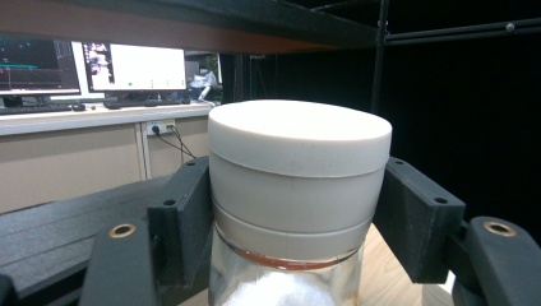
Can you tell if the spot at (267, 168) is more than 0.05 meters away from the camera?
(a) No
(b) Yes
b
In terms of depth, which comes first from the camera: the spot at (72, 175) or the spot at (414, 54)?
(a) the spot at (72, 175)
(b) the spot at (414, 54)
b
What's the depth to the spot at (107, 255)?
(a) 0.062 meters
(b) 0.116 meters
a
closer to camera: the spot at (391, 291) or the spot at (394, 202)?
(a) the spot at (394, 202)
(b) the spot at (391, 291)
a
I want to know how far the spot at (218, 144) is from the camera.
(a) 0.080 meters
(b) 0.123 meters
a
Could you work out the distance between the spot at (391, 291) and the spot at (267, 168)?
(a) 0.387 meters
(b) 0.613 meters
a
